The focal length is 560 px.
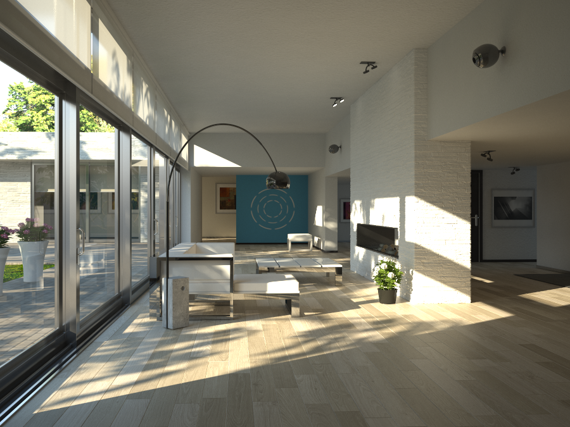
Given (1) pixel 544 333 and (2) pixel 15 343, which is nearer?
(2) pixel 15 343

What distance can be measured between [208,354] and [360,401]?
1465 mm

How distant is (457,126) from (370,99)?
3.20 meters

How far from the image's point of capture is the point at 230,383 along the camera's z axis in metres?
3.64

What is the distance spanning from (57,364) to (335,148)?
8.93 m

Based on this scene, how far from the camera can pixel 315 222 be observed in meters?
16.2

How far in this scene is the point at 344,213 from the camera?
62.6 feet

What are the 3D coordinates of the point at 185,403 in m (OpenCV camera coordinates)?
(-0.58, 1.11, 3.26)

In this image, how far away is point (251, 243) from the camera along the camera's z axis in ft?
58.1

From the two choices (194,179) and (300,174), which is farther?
(300,174)

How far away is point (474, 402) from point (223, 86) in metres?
6.57

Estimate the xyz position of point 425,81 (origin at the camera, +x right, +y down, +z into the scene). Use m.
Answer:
(1.67, -1.58, 6.74)

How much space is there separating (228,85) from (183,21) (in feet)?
9.69

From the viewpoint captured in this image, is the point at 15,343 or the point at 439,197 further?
the point at 439,197

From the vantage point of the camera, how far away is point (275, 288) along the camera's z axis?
584cm

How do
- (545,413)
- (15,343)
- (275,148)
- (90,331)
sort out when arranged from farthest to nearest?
(275,148) > (90,331) > (15,343) > (545,413)

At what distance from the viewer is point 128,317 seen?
5836 mm

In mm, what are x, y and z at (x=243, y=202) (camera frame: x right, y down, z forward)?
(-1310, -360, 17682)

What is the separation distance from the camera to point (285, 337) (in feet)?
16.3

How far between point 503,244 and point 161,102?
7686 millimetres

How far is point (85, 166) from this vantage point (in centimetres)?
507

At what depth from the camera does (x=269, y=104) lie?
10255 millimetres

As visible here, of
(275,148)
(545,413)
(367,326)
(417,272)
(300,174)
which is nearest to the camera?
(545,413)
